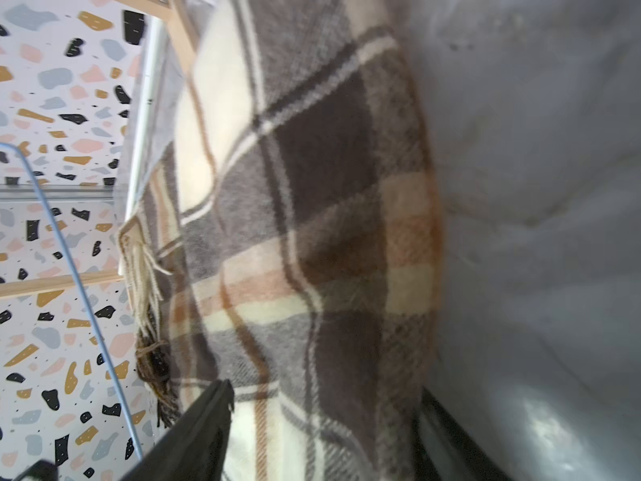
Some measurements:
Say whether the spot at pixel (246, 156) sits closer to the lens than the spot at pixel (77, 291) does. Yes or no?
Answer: yes
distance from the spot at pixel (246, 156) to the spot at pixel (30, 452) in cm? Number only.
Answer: 88.8
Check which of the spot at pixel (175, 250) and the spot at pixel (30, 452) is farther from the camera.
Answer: spot at pixel (30, 452)
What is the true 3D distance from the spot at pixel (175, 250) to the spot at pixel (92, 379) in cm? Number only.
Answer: 67.3
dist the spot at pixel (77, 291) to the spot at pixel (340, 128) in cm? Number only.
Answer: 90.4
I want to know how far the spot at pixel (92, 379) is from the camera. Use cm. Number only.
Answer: 68.0
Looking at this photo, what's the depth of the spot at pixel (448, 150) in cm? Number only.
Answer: 10.7
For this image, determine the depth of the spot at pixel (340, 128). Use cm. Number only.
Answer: 10.6
